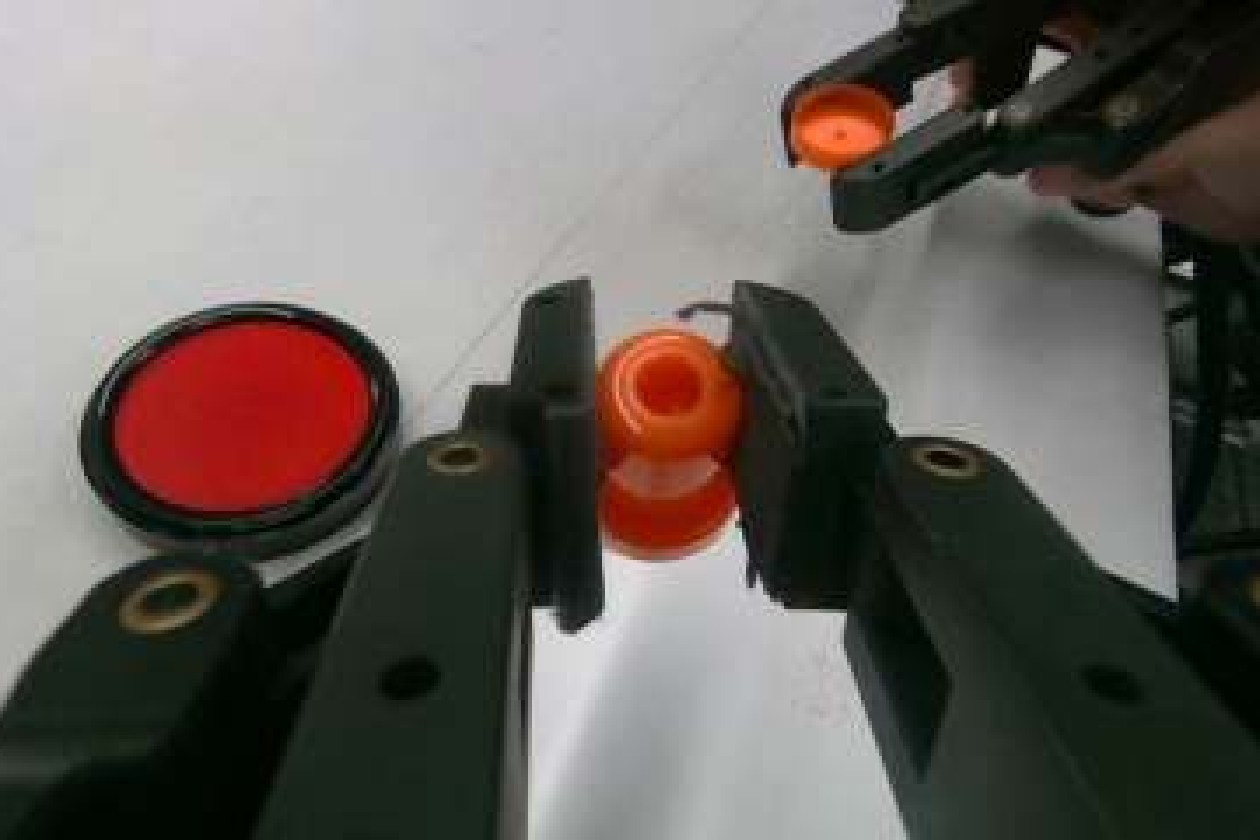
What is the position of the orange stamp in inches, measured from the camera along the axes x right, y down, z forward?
(0.3, 0.1, 3.8)
